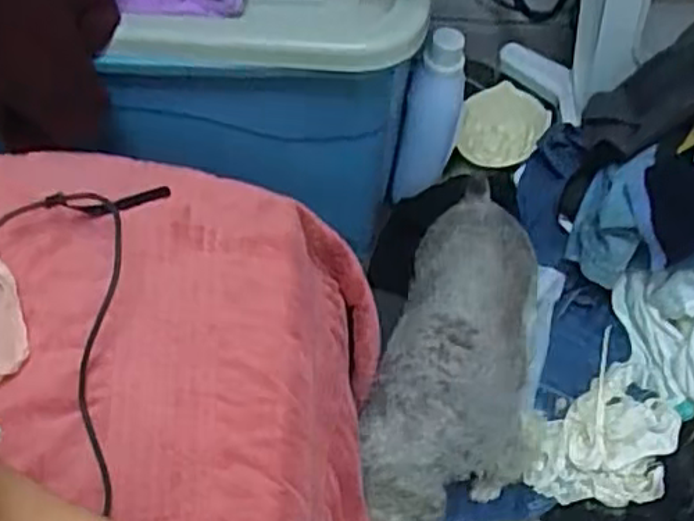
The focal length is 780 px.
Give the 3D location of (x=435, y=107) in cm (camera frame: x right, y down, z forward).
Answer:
(12.6, -20.5, 116.0)

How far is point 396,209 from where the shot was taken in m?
1.208

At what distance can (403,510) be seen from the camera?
0.822m

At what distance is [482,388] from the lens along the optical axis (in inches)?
32.79

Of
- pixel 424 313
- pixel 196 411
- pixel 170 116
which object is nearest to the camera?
pixel 196 411

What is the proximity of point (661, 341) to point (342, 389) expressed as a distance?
1.661 ft

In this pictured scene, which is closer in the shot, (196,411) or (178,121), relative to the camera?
(196,411)

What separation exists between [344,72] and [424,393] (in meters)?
0.365

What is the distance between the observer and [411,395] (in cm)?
85.0

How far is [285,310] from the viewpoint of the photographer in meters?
0.708

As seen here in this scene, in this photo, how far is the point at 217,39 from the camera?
0.916 m

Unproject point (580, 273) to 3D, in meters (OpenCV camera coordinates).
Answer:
(0.337, 0.023, 1.132)

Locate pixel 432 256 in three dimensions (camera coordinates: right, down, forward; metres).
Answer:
(0.098, 0.000, 0.901)

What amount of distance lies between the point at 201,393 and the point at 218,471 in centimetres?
7.1

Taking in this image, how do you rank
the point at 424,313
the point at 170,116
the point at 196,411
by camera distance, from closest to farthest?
the point at 196,411 → the point at 424,313 → the point at 170,116

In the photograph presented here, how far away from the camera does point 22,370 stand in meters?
0.637

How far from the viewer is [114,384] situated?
638mm

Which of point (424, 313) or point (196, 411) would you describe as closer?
point (196, 411)

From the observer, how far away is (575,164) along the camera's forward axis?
1.148 m

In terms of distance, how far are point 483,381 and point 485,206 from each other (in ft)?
0.692

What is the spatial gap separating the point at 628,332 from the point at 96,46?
2.504ft

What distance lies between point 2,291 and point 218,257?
18.3 cm
